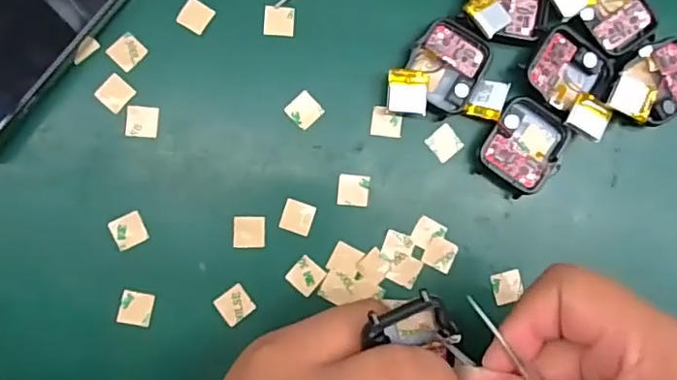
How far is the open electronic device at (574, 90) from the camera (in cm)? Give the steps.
Edge pixels: (534, 51), (611, 118)
Actual size ≈ 5.2 cm
Size in the image = √((611 − 534)² + (118 − 51)²) = 102 px
Focal length ≈ 570 px
Distance = focal length × actual size ÷ size in the image = 570 × 5.2 ÷ 102 = 29.1 cm
